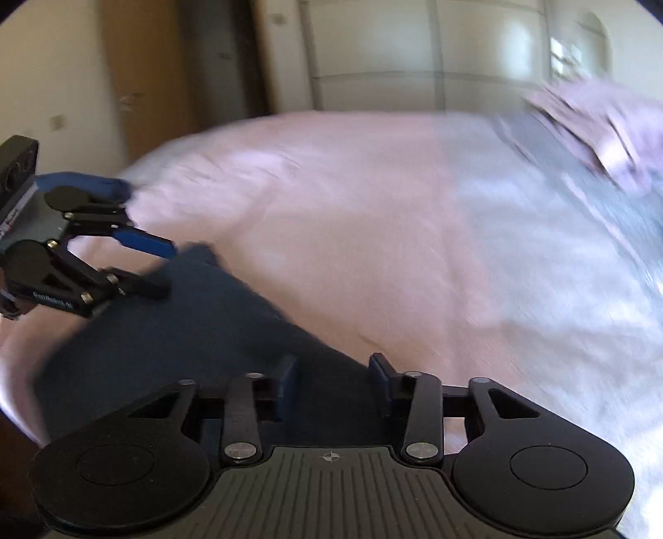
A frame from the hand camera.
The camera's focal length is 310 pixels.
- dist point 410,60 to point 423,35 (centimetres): 23.9
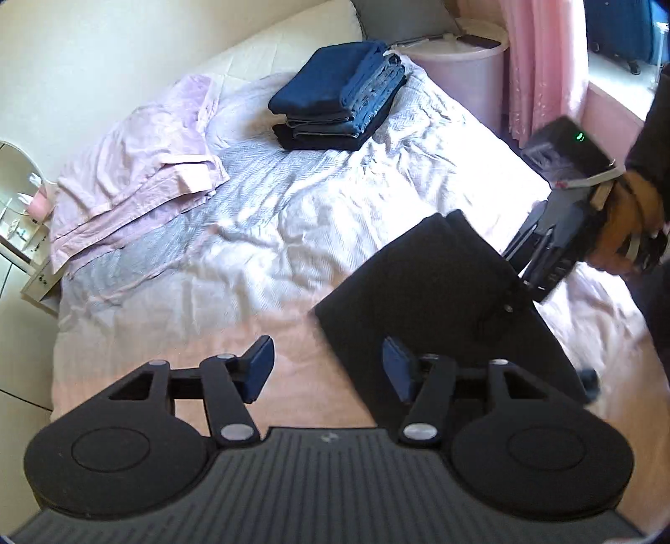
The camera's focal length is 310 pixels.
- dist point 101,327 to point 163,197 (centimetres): 39.9
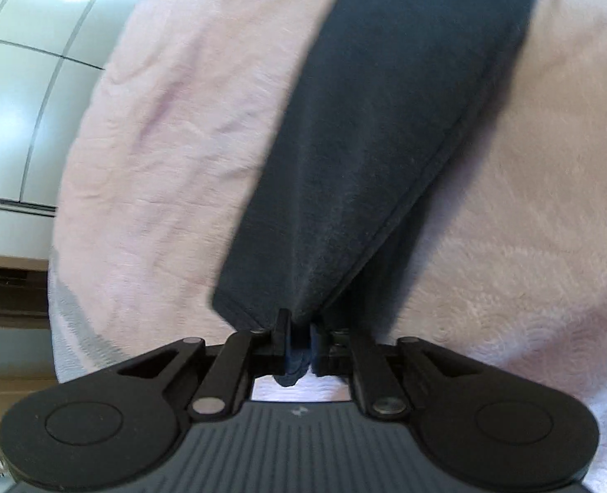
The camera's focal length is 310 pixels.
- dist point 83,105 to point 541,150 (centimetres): 188.7
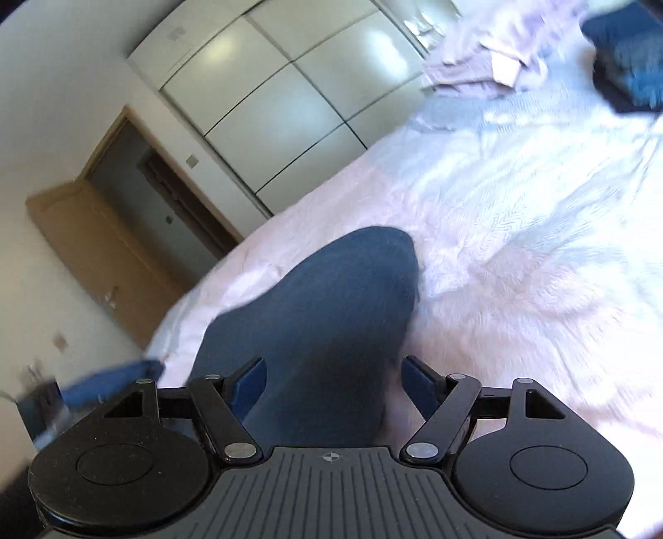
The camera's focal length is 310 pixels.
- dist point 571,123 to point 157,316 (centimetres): 260.6
